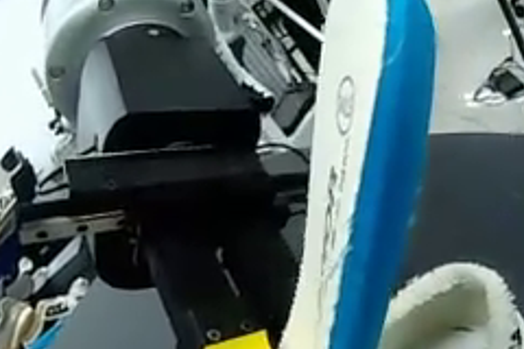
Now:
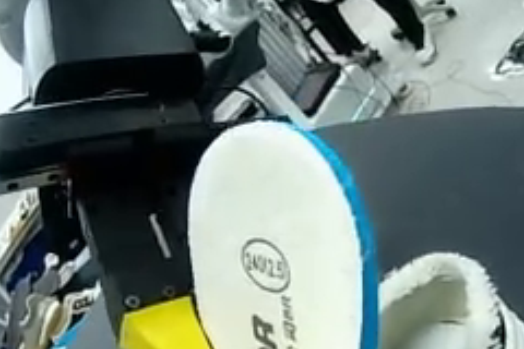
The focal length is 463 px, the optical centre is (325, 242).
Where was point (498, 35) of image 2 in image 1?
[478, 63]
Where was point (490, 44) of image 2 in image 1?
[469, 72]
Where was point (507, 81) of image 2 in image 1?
[484, 109]
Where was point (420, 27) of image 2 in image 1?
hidden
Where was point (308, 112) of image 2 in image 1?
[287, 130]
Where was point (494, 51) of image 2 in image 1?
[473, 78]
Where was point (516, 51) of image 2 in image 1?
[494, 79]
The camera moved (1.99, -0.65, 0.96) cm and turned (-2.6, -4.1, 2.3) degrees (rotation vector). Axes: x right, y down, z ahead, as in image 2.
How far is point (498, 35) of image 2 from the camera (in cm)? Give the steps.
In image 1: (478, 63)
Lens distortion: too large to triangulate
Depth by eye ≈ 184.6 cm
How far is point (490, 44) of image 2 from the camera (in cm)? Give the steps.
In image 1: (469, 72)
Lens distortion: too large to triangulate
Depth by eye ≈ 186.0 cm
